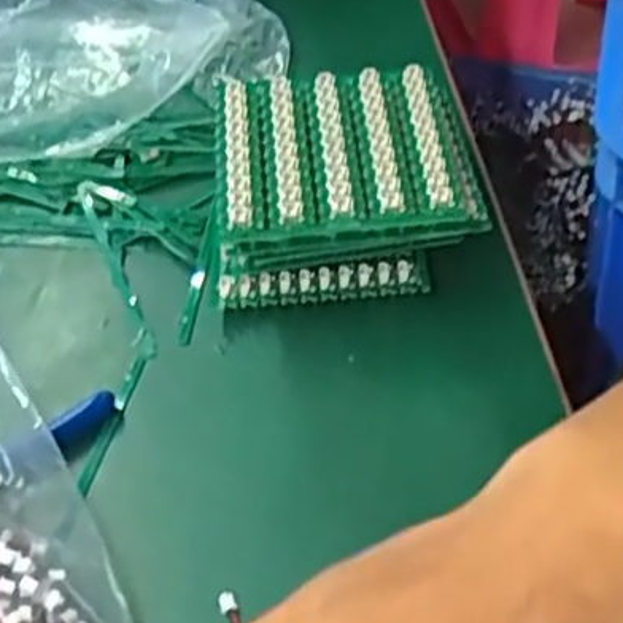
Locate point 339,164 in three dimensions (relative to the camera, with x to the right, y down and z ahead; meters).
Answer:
(0.010, -0.055, 0.352)

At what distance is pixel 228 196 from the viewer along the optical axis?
1.140ft

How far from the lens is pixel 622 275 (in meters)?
0.54

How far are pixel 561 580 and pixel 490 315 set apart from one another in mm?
146

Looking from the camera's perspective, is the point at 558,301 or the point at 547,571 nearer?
the point at 547,571

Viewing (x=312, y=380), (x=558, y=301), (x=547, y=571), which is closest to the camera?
(x=547, y=571)

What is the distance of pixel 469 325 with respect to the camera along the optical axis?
14.30 inches

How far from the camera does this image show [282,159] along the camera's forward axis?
14.02 inches

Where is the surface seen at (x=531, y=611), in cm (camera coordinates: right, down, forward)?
(5.0, 6.7, 22.6)

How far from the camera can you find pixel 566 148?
92.3 cm

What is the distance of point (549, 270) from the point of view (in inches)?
31.59

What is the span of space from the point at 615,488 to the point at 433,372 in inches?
4.46

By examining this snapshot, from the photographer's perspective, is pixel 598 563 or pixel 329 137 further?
pixel 329 137

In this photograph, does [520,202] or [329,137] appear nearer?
[329,137]

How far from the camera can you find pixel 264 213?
0.34 metres

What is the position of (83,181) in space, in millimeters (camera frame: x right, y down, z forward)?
(-95, -56, 410)

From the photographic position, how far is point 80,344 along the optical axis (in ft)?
1.23

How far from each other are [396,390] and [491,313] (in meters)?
0.05

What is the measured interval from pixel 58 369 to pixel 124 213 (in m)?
0.07

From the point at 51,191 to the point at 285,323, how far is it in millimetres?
123

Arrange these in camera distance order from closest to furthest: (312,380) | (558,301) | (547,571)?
1. (547,571)
2. (312,380)
3. (558,301)

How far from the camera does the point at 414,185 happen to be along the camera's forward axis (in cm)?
34.6

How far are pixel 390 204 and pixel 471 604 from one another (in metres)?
0.15
